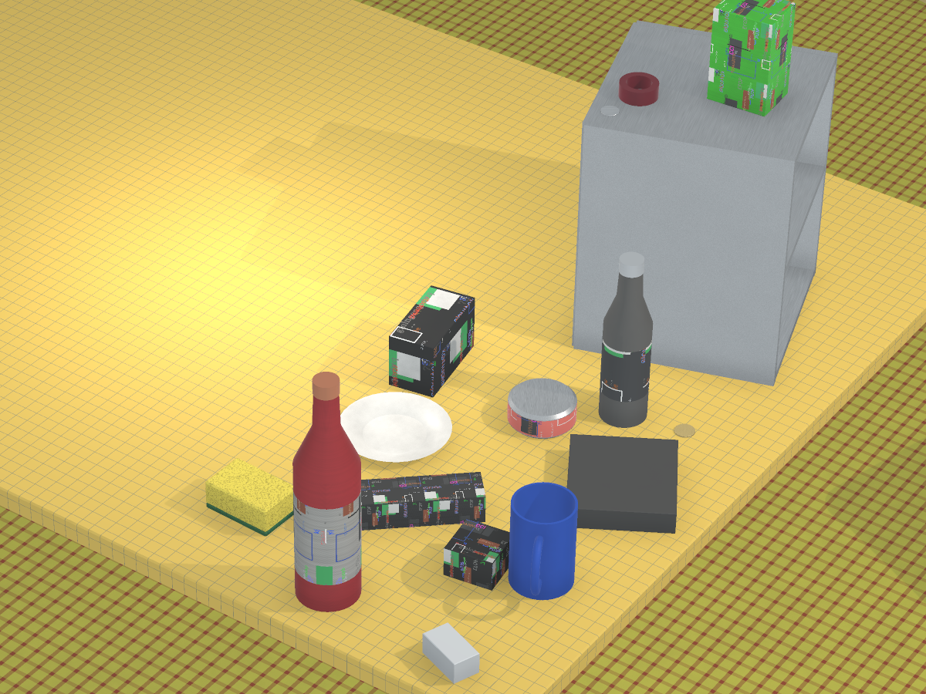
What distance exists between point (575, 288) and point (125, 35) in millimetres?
989

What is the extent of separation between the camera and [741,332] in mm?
3898

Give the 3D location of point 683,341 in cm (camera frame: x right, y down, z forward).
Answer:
(27.5, -0.6, 393.2)

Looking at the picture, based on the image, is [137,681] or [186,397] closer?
[186,397]

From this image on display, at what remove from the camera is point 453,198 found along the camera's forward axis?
4261 mm

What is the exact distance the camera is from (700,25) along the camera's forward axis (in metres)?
6.30

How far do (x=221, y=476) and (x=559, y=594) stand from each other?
1.410ft

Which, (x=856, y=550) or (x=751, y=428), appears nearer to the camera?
(x=751, y=428)

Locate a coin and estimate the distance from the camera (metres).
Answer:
(610, 111), 3.814 metres

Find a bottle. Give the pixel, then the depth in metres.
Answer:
(327, 507), 3.479 metres

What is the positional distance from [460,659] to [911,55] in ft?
9.99

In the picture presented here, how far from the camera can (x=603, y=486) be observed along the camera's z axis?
3.71 metres

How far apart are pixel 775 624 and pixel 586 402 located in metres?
1.06

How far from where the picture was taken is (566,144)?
14.357 ft

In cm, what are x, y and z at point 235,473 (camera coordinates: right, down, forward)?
(-26.8, 15.0, 370.8)

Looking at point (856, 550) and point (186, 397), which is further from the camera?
point (856, 550)

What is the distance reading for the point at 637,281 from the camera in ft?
12.30

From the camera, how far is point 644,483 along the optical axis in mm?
3721

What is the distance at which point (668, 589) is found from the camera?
4902mm
